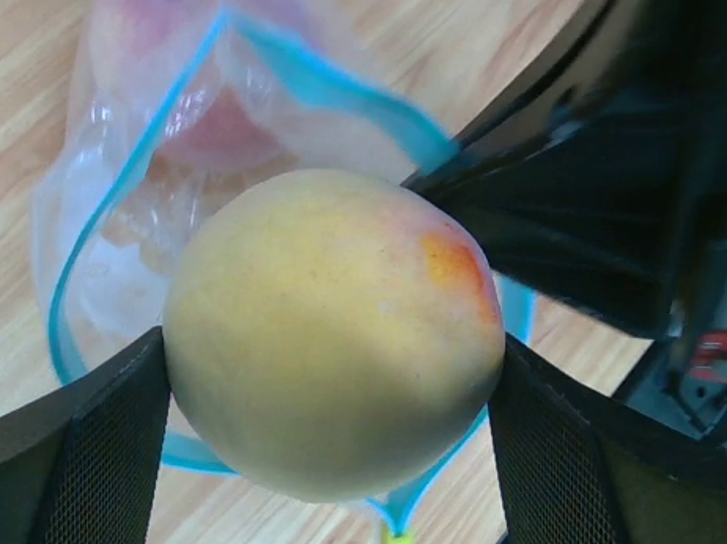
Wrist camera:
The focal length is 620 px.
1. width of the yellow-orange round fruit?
6.8 cm
